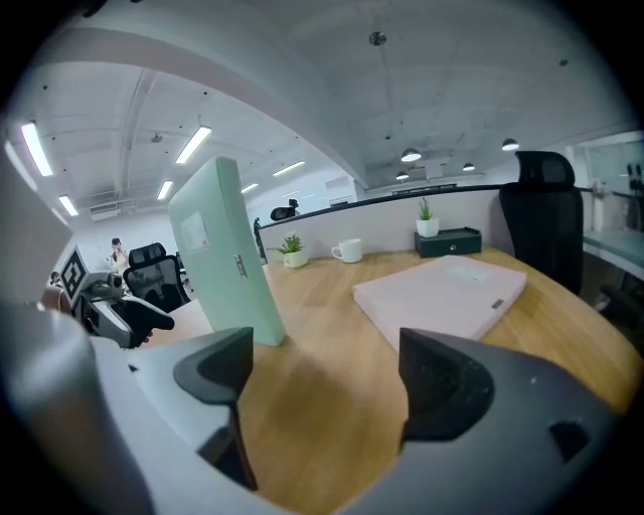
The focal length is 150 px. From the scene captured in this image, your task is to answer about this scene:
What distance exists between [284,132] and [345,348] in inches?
180.69

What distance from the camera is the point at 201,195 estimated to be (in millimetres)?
186

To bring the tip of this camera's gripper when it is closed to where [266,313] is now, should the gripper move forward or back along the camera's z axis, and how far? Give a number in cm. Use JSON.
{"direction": "forward", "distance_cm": 12.3}

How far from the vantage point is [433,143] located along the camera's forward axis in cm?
352.6

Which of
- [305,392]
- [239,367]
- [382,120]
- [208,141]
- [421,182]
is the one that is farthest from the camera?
[421,182]

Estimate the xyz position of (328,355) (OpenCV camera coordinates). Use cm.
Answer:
(1.1, 15.8, 20.9)

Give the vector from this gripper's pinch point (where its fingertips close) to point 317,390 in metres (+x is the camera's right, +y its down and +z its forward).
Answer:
(0.002, 0.120, 0.046)

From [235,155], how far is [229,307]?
195.59 inches

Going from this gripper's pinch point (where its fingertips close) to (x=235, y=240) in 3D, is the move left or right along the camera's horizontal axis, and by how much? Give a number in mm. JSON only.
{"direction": "left", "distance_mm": 110}

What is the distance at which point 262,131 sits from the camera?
2981 mm

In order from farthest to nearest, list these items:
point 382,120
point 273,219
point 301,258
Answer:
point 382,120
point 273,219
point 301,258

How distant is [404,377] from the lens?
0.07 m

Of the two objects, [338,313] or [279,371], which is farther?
[338,313]

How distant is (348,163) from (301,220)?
311.9cm

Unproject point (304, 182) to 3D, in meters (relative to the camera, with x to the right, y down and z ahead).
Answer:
(-0.619, -2.555, 5.160)

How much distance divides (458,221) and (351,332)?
0.67m

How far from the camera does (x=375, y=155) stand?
169.29 inches

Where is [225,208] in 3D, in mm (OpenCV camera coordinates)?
(-127, -59, 178)

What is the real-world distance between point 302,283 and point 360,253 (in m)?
0.28

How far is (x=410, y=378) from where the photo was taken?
59 millimetres

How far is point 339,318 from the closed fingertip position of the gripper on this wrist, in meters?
0.21

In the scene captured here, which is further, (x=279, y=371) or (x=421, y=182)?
(x=421, y=182)

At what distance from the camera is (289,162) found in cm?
470.5

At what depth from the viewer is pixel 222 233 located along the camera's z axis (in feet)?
0.63

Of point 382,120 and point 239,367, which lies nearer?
point 239,367

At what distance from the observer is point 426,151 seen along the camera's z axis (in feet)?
12.88

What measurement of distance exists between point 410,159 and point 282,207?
3700 mm
